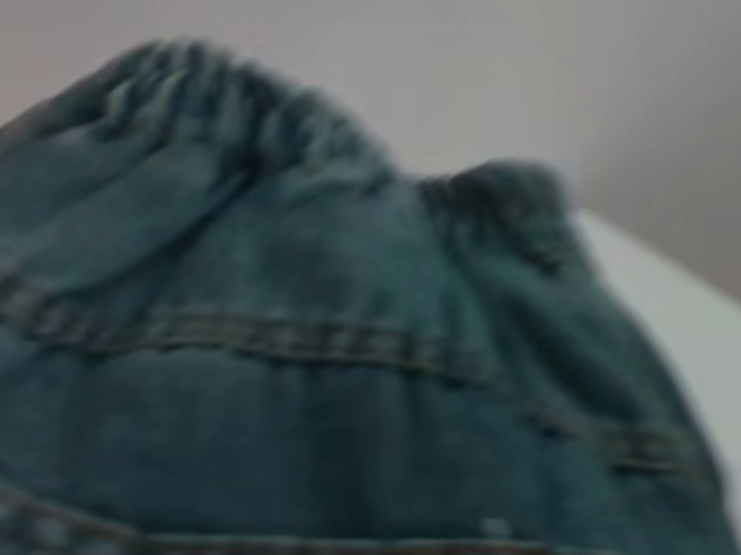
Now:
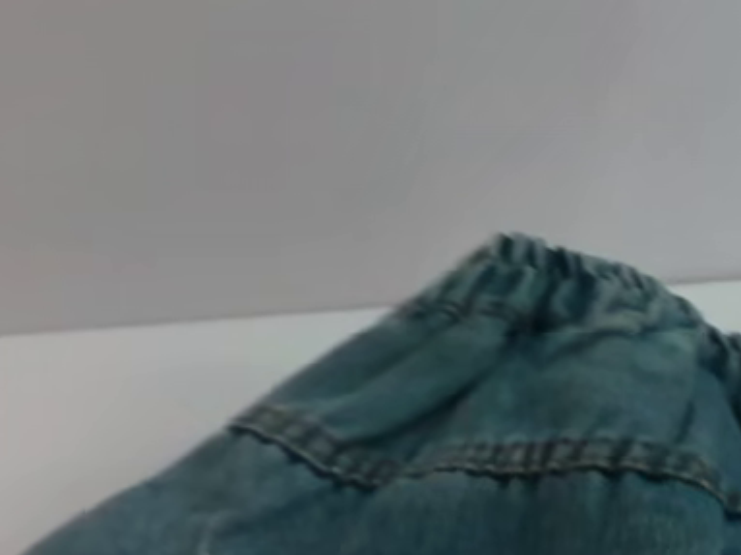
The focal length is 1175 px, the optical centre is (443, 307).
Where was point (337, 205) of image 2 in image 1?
[50, 17]
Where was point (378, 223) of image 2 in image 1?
[96, 47]
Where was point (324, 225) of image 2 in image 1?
[34, 35]
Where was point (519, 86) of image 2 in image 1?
out of view
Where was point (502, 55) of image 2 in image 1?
out of view
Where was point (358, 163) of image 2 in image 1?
out of view
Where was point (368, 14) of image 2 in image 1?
out of view
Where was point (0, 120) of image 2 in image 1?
out of view
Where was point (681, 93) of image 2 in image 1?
out of view
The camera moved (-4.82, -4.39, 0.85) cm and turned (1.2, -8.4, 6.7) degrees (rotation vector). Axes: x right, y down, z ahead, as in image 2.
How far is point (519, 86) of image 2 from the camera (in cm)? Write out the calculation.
Match in image 1: out of view, so can't triangulate
Depth by eye: about 46.2 cm
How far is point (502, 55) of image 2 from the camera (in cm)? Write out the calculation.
Match in image 1: out of view, so can't triangulate
Depth by eye: about 44.8 cm
